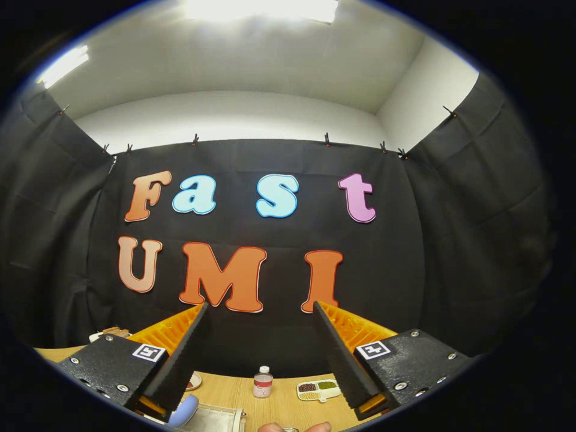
When you look at this picture and think about how far things are from the camera, which would you say is nearer, the spot at (213, 291) or the spot at (277, 210)? -> spot at (213, 291)
The spot at (333, 183) and the spot at (120, 147): which is further from the camera? -> spot at (120, 147)
Less than 2 m from the camera: is that where the spot at (217, 161) is? -> yes
How much is the distance from the spot at (352, 96) to the spot at (266, 311) (meters)? Roughly is fine. -> 2.67
How far into the scene is the spot at (266, 311), counting from the camera (meters)? Roughly is fine. -> 0.63
How much is the distance from the spot at (217, 161) to the spot at (213, 291) (meters)? Roughly is fine. -> 0.69
